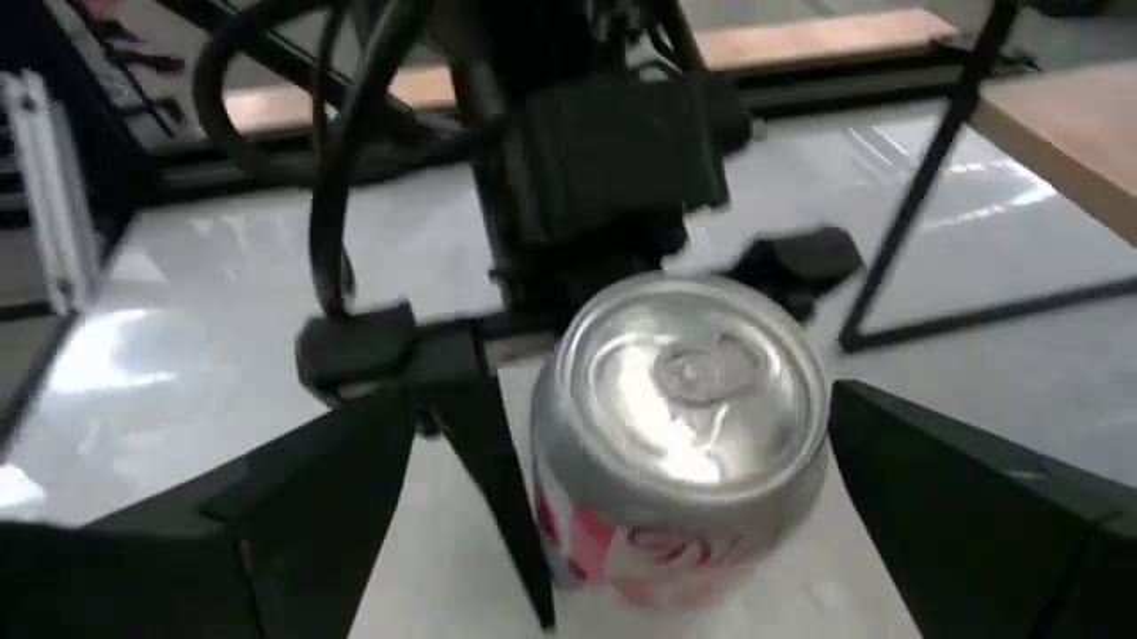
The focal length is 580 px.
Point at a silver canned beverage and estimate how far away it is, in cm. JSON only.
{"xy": [681, 393], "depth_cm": 10.7}
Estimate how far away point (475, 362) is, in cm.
15.4
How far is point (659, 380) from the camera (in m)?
0.11
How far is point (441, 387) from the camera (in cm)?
15.2
